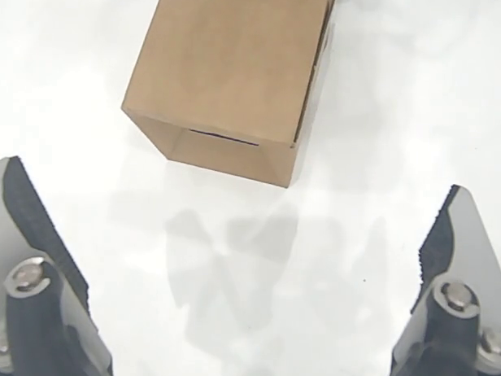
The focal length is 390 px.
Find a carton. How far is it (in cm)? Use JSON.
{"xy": [224, 73], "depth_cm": 18.4}
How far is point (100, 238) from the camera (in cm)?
24.3
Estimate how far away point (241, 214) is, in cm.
24.3
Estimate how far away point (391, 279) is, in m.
0.229
